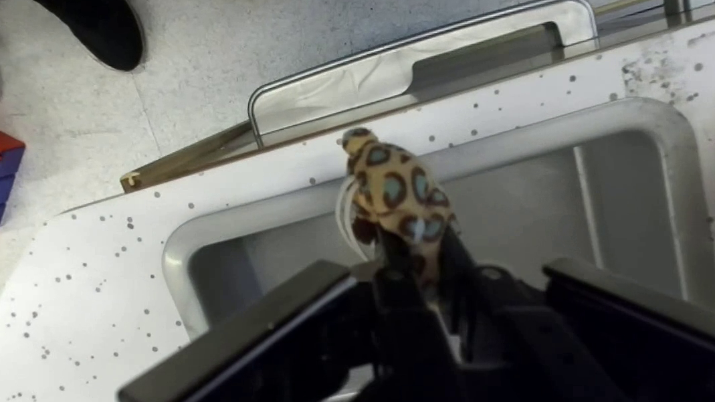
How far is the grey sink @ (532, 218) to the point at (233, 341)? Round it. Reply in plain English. approx 24 cm
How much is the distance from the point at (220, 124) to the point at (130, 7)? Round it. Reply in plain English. 22 cm or so.
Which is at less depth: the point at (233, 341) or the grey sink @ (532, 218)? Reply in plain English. Should be the point at (233, 341).
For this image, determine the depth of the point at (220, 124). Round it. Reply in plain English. That's 79 cm.
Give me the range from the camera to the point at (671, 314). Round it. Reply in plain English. 10 cm from the camera.
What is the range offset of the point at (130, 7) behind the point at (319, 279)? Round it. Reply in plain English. The point at (130, 7) is 63 cm farther back.
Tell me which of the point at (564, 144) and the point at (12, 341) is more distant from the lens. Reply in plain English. The point at (12, 341), by depth.
